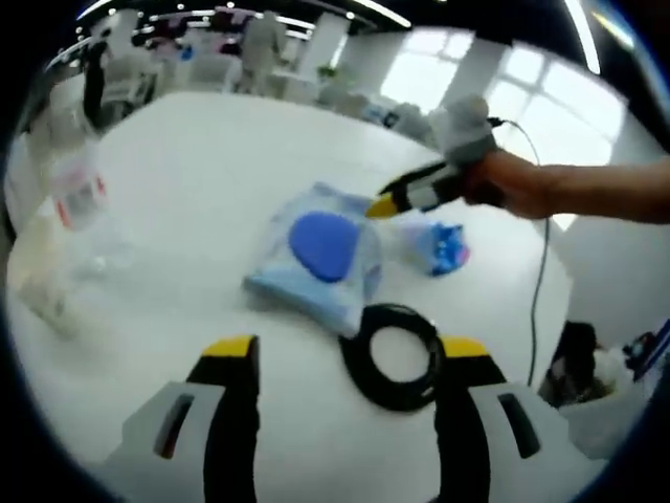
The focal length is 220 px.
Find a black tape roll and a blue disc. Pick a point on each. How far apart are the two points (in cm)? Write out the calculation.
Black tape roll: pixel (399, 397), depth ≈ 14.2 cm
Blue disc: pixel (321, 238), depth ≈ 23.6 cm
Gap across the image ≈ 14.4 cm
Depth gap = 23.6 - 14.2 = 9.4 cm
Distance = √(gap across the image² + depth gap²) = √(14.4² + 9.4²) = 17.2 cm
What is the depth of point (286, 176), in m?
0.328
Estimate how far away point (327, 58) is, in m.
3.707
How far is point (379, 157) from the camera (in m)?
0.594
